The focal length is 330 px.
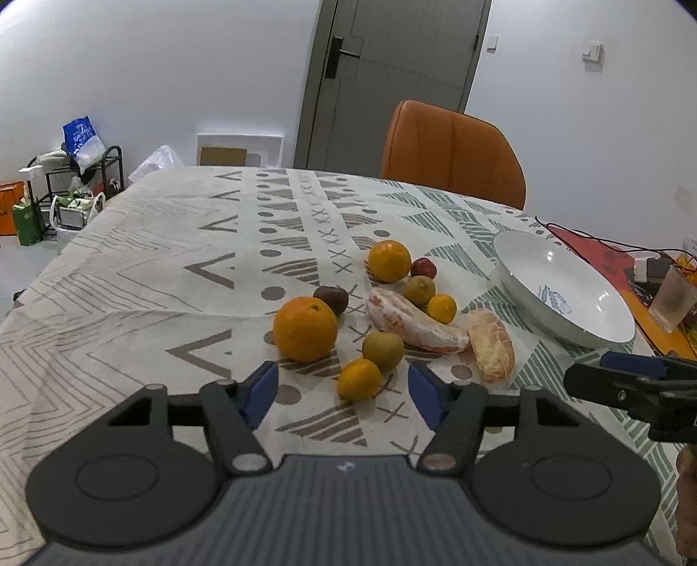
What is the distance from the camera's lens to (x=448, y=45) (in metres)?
1.337

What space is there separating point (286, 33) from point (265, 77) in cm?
26.6

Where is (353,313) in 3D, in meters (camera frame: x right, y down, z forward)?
(0.007, 0.018, 0.256)

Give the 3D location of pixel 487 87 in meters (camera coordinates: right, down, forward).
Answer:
(0.756, -1.079, 1.354)

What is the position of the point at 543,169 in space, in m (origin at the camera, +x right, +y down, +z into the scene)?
(0.811, -0.497, 1.077)

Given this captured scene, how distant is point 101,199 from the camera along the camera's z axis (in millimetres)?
1220

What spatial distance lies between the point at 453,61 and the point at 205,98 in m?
1.352

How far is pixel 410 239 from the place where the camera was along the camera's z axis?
36.3 cm

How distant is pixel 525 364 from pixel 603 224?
0.963 m

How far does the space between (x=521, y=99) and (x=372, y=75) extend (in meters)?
0.766

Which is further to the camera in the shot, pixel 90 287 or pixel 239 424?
pixel 90 287

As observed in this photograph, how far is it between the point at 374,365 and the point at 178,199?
13.01 inches

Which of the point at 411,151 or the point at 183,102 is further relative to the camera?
the point at 183,102

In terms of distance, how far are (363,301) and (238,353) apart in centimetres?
11.3

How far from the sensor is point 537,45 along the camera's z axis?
0.935 m

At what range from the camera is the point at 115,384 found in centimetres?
15.4

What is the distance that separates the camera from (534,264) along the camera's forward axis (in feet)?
1.229

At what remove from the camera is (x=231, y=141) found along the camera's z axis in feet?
4.887

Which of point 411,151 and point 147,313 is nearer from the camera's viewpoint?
point 147,313

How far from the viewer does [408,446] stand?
16.8 cm

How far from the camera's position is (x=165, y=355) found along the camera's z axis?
0.182 metres

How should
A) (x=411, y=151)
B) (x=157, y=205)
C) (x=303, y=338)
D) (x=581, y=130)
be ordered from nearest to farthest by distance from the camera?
1. (x=303, y=338)
2. (x=157, y=205)
3. (x=411, y=151)
4. (x=581, y=130)

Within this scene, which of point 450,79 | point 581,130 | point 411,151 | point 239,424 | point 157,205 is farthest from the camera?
point 450,79
